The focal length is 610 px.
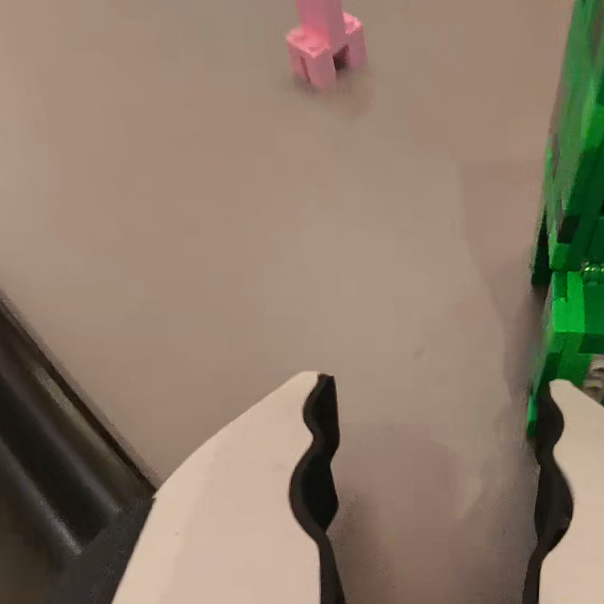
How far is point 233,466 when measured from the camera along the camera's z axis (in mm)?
99

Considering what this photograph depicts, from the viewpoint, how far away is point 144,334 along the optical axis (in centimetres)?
20.2

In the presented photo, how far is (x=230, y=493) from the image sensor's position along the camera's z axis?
0.304 feet

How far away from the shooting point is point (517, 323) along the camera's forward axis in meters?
0.18

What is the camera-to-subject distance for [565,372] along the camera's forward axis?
0.13m
